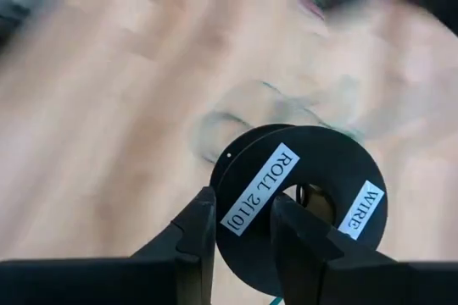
Input: Would the black spool at column 335, row 166 mostly fit inside a crop of the image's right half?
Output: Yes.
Input: Which of the image's two halves, right or left, should you print if you want the black spool at column 335, row 166 out of the print?
Output: Left.
